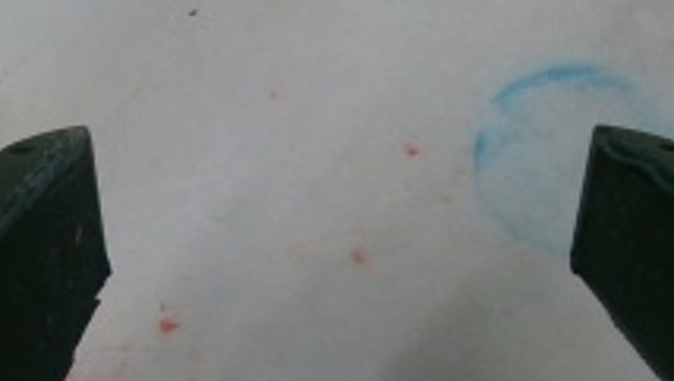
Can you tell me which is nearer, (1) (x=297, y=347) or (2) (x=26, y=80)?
(1) (x=297, y=347)

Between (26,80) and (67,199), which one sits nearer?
(67,199)

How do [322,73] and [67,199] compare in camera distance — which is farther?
[322,73]

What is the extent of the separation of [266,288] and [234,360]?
17 mm

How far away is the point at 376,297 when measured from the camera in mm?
145

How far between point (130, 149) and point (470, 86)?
90 mm

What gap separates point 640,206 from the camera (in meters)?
0.10

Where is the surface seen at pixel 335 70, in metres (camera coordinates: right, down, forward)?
(-0.001, -0.031, 0.180)

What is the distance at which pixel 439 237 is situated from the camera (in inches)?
5.89

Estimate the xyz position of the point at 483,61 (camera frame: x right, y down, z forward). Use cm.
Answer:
(3.6, -3.2, 17.1)

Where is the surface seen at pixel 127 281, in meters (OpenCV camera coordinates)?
(-0.050, 0.022, 0.160)

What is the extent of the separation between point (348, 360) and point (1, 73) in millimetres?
145

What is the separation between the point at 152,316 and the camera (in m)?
0.15

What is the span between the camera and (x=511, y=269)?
0.468 feet

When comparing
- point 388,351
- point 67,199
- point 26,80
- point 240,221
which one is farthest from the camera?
point 26,80

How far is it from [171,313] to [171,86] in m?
0.07

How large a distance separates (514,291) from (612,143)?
0.05 meters

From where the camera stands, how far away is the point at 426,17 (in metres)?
0.18

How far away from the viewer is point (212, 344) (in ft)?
0.48

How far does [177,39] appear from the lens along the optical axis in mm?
198

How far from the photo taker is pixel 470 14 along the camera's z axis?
0.588 ft

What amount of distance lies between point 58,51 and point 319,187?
10.2 cm

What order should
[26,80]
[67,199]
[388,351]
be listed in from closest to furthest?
[67,199] < [388,351] < [26,80]
